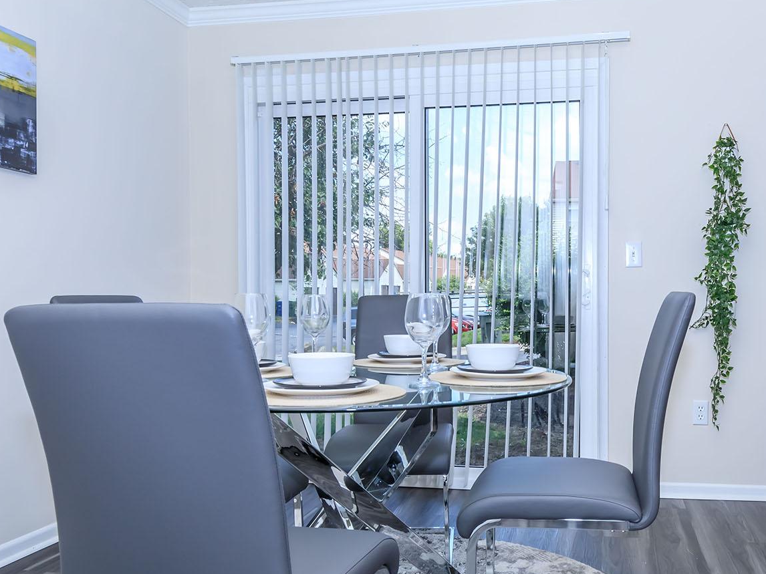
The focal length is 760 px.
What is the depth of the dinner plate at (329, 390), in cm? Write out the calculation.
Endpoints: (265, 387), (375, 385)
Real span ≈ 26.3 cm
Span in the image = √((375 − 265)² + (387 − 385)²) = 110 px
Depth = focal length × real span / span in the image = 760 × 26.3 / 110 = 181.7 cm
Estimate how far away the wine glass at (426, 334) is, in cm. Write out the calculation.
Endpoints: (427, 292), (427, 389)
Real span ≈ 26.9 cm
Span in the image = 389 − 292 = 97 px
Depth = focal length × real span / span in the image = 760 × 26.9 / 97 = 210.8 cm
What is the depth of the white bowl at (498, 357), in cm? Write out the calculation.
Endpoints: (467, 354), (523, 354)
Real span ≈ 15.7 cm
Span in the image = 523 − 467 = 56 px
Depth = focal length × real span / span in the image = 760 × 15.7 / 56 = 213.1 cm
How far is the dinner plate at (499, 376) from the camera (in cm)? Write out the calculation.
Endpoints: (450, 370), (549, 371)
Real span ≈ 27.0 cm
Span in the image = √((549 − 450)² + (371 − 370)²) = 99 px
Depth = focal length × real span / span in the image = 760 × 27.0 / 99 = 207.3 cm
